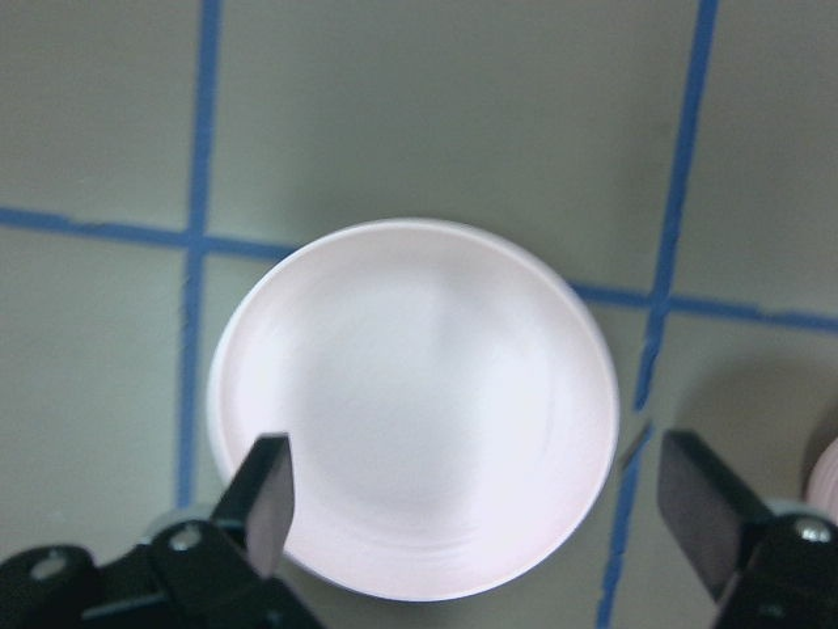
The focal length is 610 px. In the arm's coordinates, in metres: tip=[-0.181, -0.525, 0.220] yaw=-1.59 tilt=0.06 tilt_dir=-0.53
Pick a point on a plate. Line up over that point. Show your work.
Plate: pixel (432, 370)
Going straight down, the gripper lands at: (448, 324)
Error right in the picture ≈ -0.009 m
Error up in the picture ≈ -0.027 m
Picture right, in the arm's axes = (cos(yaw), sin(yaw)) = (cos(-1.59), sin(-1.59)) = (-0.019, -1.000)
Picture up, in the arm's axes = (-sin(yaw), cos(yaw)) = (1.000, -0.019)
Move = error right × picture right + error up × picture up = -0.009 × (-0.019, -1.000) + (-0.027) × (1.000, -0.019) = (-0.027, 0.010) m
Target = tip + move = (-0.181, -0.525) + (-0.027, 0.010) = (-0.208, -0.515) m
Distance to move = √((-0.027)² + 0.010²) = 0.029 m
Lined up before moving (within 0.02 m)? 0.029 ≥ 0.02, so no
